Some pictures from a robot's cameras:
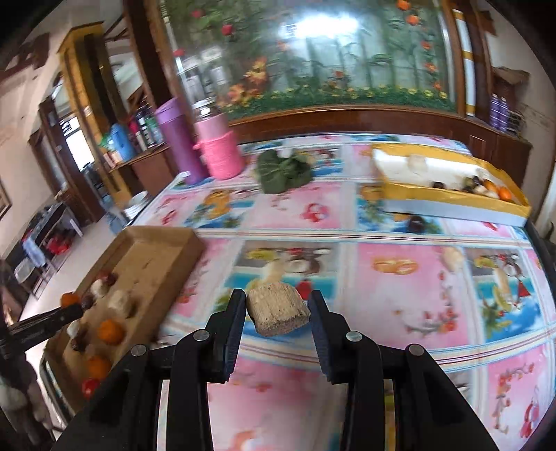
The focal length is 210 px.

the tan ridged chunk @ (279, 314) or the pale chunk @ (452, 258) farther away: The pale chunk.
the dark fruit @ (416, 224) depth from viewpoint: 0.220 m.
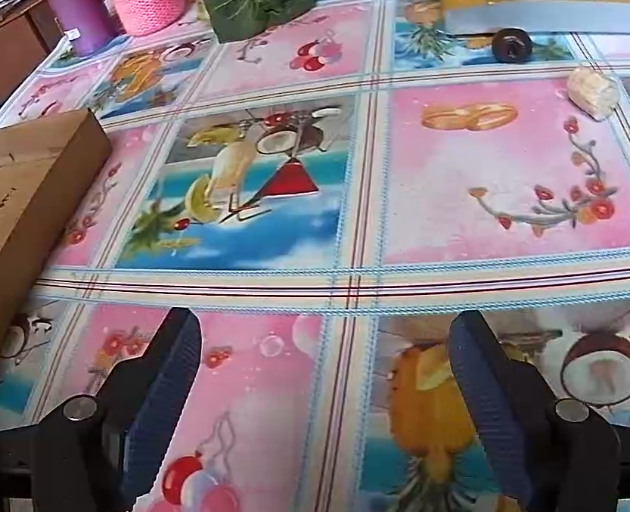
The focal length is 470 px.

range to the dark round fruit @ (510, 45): 0.248 m.
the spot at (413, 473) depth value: 0.142 m.
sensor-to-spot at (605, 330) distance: 0.150 m.
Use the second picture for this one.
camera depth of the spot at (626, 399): 0.132 m.
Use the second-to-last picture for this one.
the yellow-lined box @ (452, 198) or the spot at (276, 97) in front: The yellow-lined box @ (452, 198).
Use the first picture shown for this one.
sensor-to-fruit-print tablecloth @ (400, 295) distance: 0.179 m.
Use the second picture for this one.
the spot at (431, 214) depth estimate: 0.206 m.
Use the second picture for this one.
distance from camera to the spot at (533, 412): 0.075 m.
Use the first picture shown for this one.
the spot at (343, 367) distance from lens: 0.064 m.
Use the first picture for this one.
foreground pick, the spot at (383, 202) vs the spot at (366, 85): The spot at (383, 202).
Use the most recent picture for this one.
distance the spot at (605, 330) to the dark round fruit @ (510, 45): 0.187 m.
